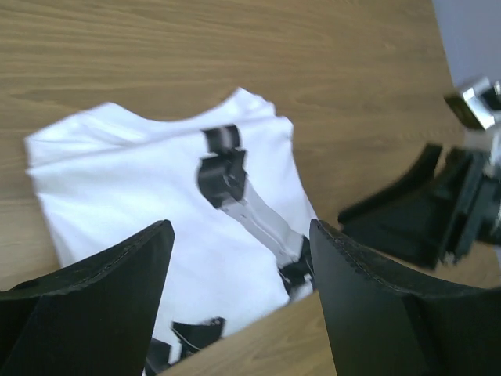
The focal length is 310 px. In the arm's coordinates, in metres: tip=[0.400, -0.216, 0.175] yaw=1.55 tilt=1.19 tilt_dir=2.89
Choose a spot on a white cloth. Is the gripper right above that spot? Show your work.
White cloth: pixel (112, 171)
Where the gripper would land: (161, 245)
Offset right in the picture ≈ -0.050 m
Offset up in the picture ≈ 0.056 m
Picture right, in the arm's axes = (cos(yaw), sin(yaw)) = (cos(1.55), sin(1.55)) = (0.021, 1.000)
Picture up, in the arm's axes = (-sin(yaw), cos(yaw)) = (-1.000, 0.021)
Move = offset right · picture right + offset up · picture up = -0.050 · (0.021, 1.000) + 0.056 · (-1.000, 0.021) = (-0.057, -0.049) m
Target = tip + move = (0.400, -0.216) + (-0.057, -0.049) = (0.343, -0.265) m
Length of the move = √((-0.057)² + (-0.049)²) = 0.075 m
Lined up (within 0.02 m)? 0.075 ≥ 0.02, so no
